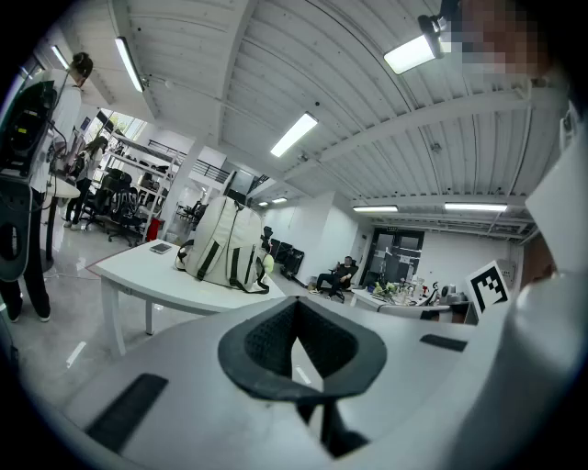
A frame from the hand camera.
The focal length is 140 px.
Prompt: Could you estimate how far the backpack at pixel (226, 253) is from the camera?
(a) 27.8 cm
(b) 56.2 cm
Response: (b) 56.2 cm

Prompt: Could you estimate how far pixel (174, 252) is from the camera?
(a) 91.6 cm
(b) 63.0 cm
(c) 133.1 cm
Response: (b) 63.0 cm

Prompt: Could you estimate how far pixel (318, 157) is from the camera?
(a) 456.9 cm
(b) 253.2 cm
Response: (b) 253.2 cm

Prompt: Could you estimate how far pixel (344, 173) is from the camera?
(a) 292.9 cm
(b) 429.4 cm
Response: (a) 292.9 cm

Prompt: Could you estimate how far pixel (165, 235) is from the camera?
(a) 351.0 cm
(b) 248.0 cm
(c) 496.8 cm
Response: (b) 248.0 cm

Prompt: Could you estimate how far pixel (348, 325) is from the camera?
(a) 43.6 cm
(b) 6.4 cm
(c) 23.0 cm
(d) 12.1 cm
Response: (b) 6.4 cm

